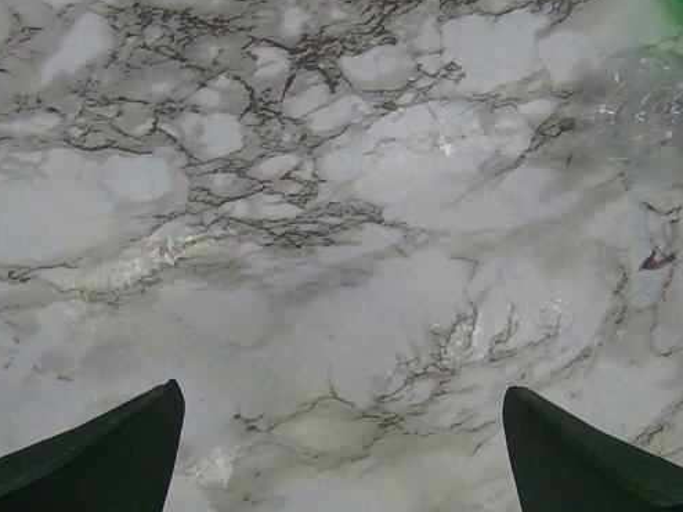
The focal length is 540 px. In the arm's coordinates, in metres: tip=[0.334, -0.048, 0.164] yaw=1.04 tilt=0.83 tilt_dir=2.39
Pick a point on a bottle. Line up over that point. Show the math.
Bottle: at (671, 115)
Going straight down, the gripper lands at: (291, 346)
Gap right in the image ≈ 0.234 m
Gap up in the image ≈ 0.137 m
Image right, in the arm's axes = (cos(yaw), sin(yaw)) = (cos(1.04), sin(1.04)) = (0.506, 0.862)
Image up, in the arm's axes = (-sin(yaw), cos(yaw)) = (-0.862, 0.506)
Move = gap right × image right + gap up × image up = 0.234 × (0.506, 0.862) + 0.137 × (-0.862, 0.506) = (0.000, 0.271) m
Goal = tip + move = (0.334, -0.048) + (0.000, 0.271) = (0.334, 0.223) m
Distance to move = √(0.000² + 0.271²) = 0.271 m
Already lined up (within 0.02 m)? 0.271 ≥ 0.02, so no
